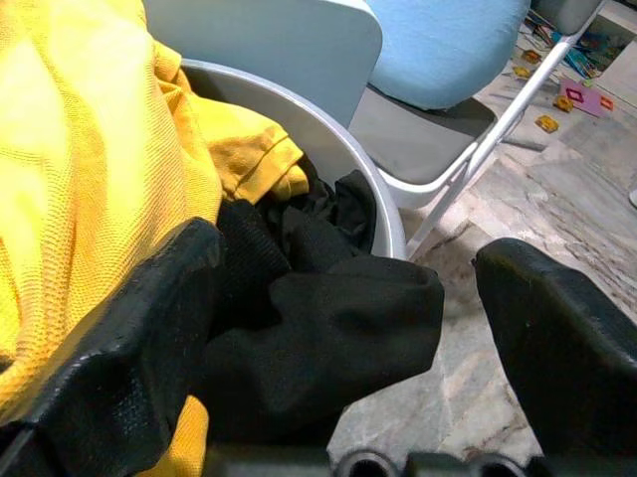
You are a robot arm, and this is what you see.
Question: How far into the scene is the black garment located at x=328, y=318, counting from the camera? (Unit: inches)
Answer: 6.2 inches.

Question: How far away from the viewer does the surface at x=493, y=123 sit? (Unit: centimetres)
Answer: 77.0 centimetres.

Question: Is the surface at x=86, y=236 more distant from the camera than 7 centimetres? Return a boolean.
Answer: True

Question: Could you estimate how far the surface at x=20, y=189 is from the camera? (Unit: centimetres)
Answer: 11.5 centimetres.

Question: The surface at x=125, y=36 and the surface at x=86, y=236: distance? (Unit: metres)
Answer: 0.139 metres.

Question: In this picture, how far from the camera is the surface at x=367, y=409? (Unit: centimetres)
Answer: 81.0 centimetres.

